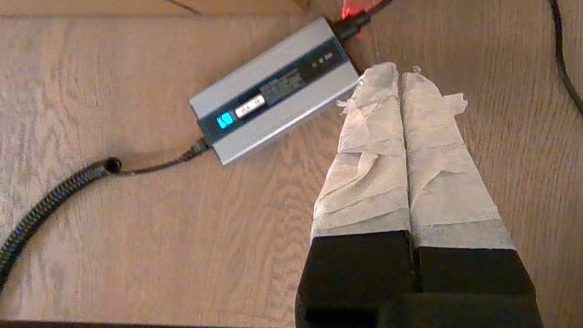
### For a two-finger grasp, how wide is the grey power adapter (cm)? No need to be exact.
approximately 10 centimeters

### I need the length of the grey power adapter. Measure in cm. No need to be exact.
approximately 22 centimeters

